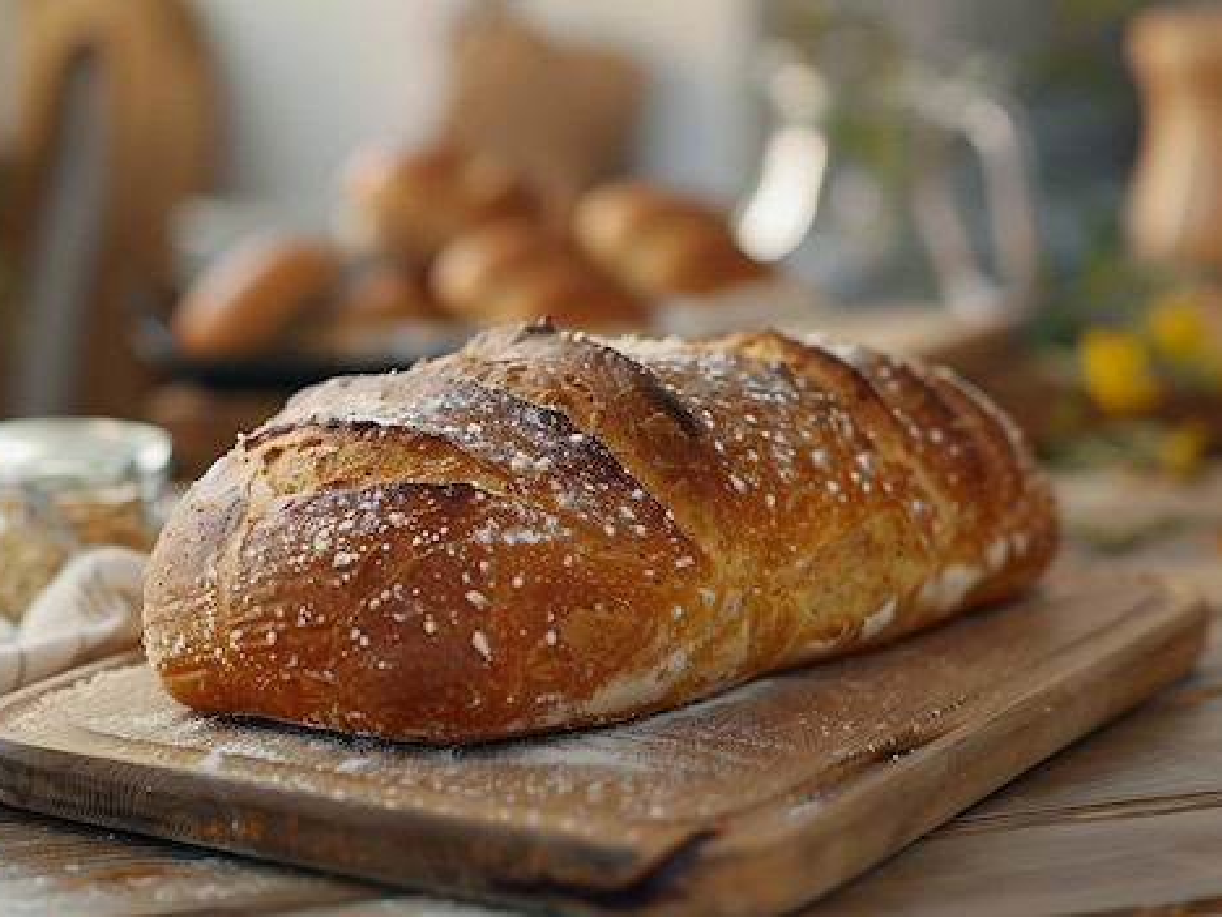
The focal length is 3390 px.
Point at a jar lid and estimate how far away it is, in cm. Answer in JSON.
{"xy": [63, 453], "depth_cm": 120.9}
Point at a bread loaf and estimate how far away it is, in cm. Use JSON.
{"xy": [583, 529], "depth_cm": 99.8}
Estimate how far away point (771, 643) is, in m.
1.04
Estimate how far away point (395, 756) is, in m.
0.97
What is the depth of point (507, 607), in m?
0.98
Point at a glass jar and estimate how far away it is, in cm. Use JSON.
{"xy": [53, 500], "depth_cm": 120.4}
